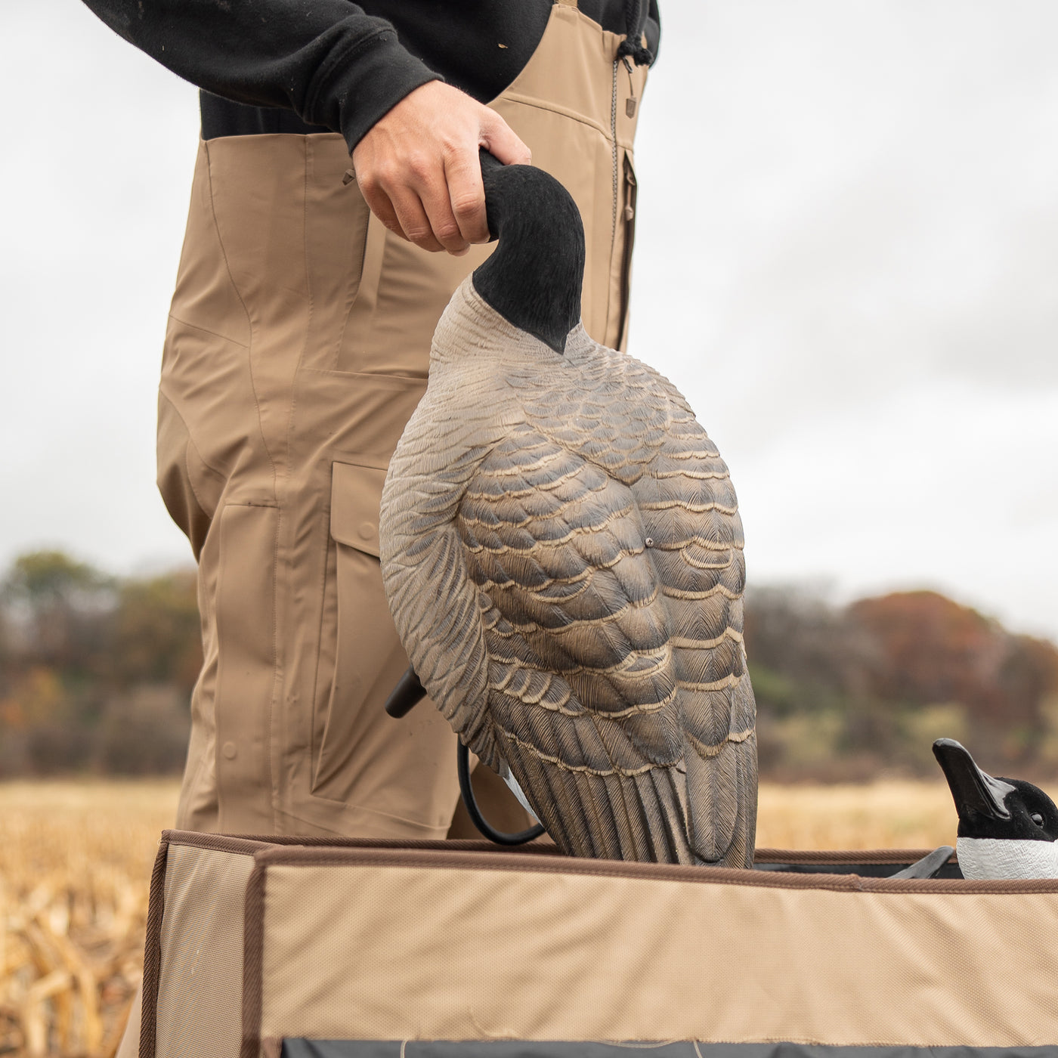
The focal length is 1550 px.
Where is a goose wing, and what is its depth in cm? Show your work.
Location: (576, 651)
Edges: (520, 428), (631, 857)
Size in pixels = √((631 − 520)² + (857 − 428)²) = 443 px
Physical size ≈ 31.6 cm
Depth = focal length × physical size ÷ size in pixels = 1550 × 31.6 ÷ 443 = 110.6 cm
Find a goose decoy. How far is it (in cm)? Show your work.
Location: (570, 558)
Edges: (486, 156), (655, 859)
Size in pixels = √((655 − 486)² + (859 − 156)²) = 723 px
Physical size ≈ 52.6 cm
Depth = focal length × physical size ÷ size in pixels = 1550 × 52.6 ÷ 723 = 112.8 cm
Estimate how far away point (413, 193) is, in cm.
116.0
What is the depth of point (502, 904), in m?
1.00
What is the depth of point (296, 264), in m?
1.37
